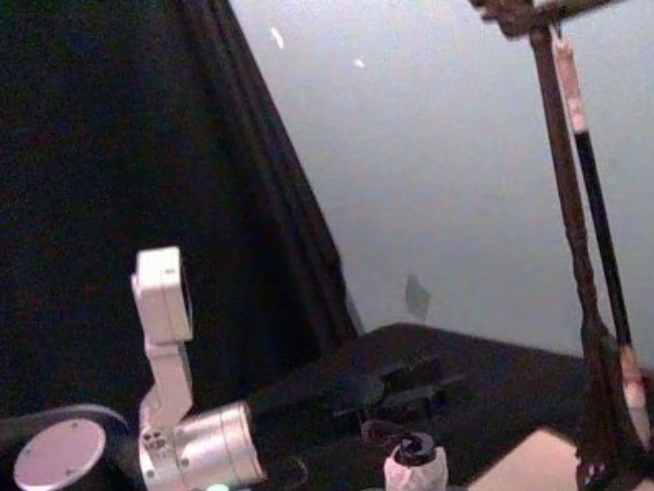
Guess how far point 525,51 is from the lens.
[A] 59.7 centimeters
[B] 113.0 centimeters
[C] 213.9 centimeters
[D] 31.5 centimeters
A
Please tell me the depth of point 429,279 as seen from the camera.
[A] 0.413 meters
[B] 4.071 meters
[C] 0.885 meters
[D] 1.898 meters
C
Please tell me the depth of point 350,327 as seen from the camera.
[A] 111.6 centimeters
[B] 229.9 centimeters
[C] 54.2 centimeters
A
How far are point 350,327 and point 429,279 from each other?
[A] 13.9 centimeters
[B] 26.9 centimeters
B
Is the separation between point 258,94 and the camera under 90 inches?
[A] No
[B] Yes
B
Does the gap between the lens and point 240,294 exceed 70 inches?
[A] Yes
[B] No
B
